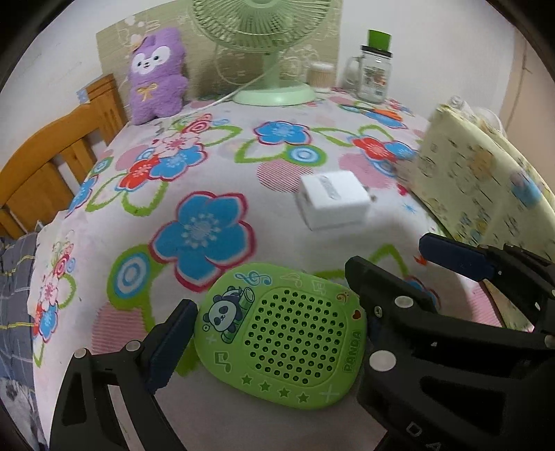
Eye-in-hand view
greater camera distance (pixel column 287, row 296, pixel column 156, row 192):
pixel column 156, row 192
greater camera distance (pixel column 236, row 399, pixel column 284, row 73):
pixel column 284, row 73
greater camera distance (pixel column 450, row 238, pixel column 249, row 119):
pixel column 249, row 119
est. distance pixel column 236, row 399 to pixel column 249, row 119:
334 mm
distance from camera to pixel column 295, row 135:
247 mm
range pixel column 450, row 238 to pixel column 156, row 192:
289 mm
estimated 3D distance, pixel column 287, row 296 to pixel column 295, row 135:
214 mm
